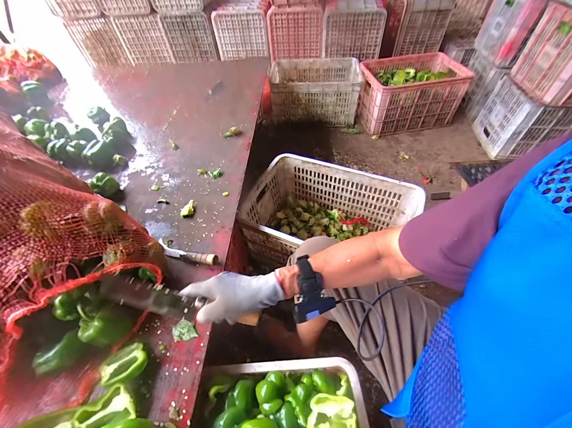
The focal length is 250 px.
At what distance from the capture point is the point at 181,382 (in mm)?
451

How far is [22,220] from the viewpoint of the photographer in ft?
1.463

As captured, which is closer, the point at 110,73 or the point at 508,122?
the point at 508,122

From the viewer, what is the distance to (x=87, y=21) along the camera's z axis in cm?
167.3

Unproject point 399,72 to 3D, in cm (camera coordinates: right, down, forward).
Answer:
(57.8, -72.4, 126.4)

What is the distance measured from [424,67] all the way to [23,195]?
71.00 inches

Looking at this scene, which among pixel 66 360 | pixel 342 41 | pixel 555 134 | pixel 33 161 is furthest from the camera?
pixel 342 41

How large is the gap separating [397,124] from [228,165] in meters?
1.022

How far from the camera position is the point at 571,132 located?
1.090m

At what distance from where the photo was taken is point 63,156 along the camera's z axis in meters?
0.877

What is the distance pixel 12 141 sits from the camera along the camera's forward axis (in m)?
0.553

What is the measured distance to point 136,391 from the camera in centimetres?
44.8

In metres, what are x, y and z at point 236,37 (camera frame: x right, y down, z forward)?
(-0.322, -1.148, 1.611)

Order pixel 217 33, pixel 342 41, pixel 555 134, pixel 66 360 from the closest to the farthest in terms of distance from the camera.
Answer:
pixel 66 360, pixel 555 134, pixel 342 41, pixel 217 33

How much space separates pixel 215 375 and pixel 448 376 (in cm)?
42.7

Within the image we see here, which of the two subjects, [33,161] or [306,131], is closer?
[33,161]

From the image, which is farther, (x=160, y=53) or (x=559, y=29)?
(x=160, y=53)

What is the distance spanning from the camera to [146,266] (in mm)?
516

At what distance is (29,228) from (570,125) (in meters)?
1.842

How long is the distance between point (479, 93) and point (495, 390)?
1.662 m

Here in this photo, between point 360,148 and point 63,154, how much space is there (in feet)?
4.223

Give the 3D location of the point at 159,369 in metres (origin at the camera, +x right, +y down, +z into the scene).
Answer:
(-0.239, 0.293, 0.467)

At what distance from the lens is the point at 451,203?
281 mm
